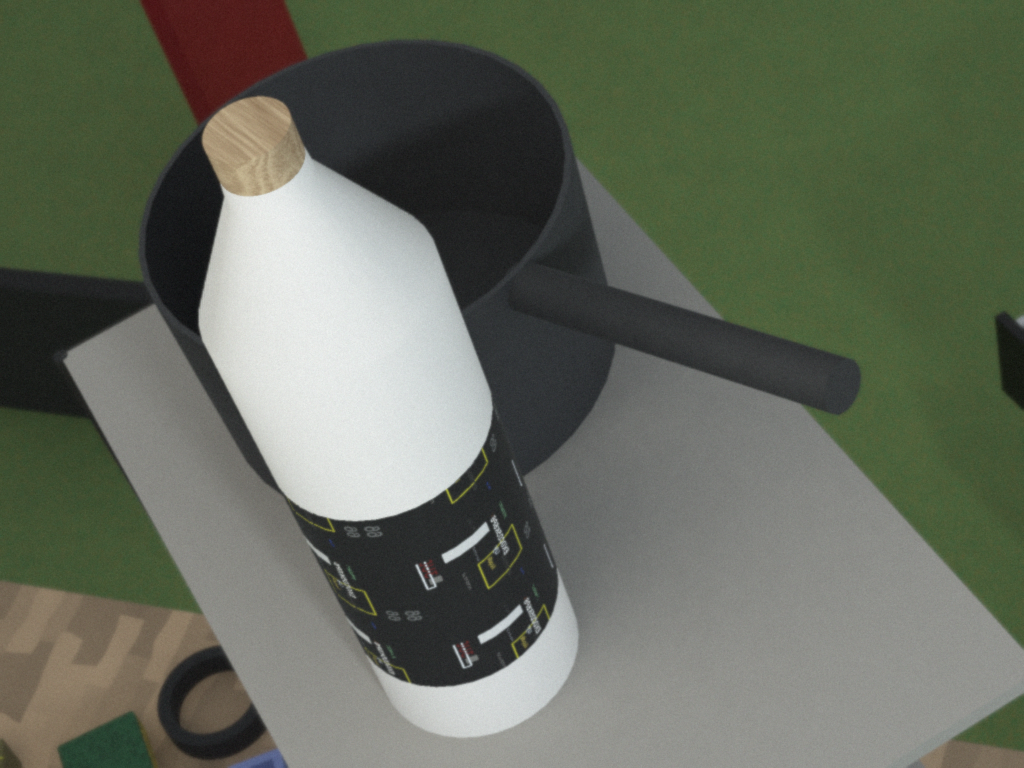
Question: Which is closest to the camera between the spot at (82, 291) and the bottle at (381, 431)?
Options: the spot at (82, 291) | the bottle at (381, 431)
Answer: the bottle at (381, 431)

Question: Need depth of the spot at (347, 396) from the camera.
Options: 0.74 m | 0.39 m
Answer: 0.74 m

Question: What's the camera depth reading for the spot at (898, 354)?
Options: 1.48 m | 2.94 m | 5.82 m | 0.75 m
Answer: 2.94 m

Question: Range to the spot at (156, 595)?
Options: 2.97 m | 1.44 m
Answer: 2.97 m

Question: Distance of the spot at (86, 572) from the lens?
Options: 3.03 m | 6.29 m
Answer: 3.03 m

Question: 1 m — is the spot at (132, 745) closer than that to the camera?
Options: Yes | No
Answer: No

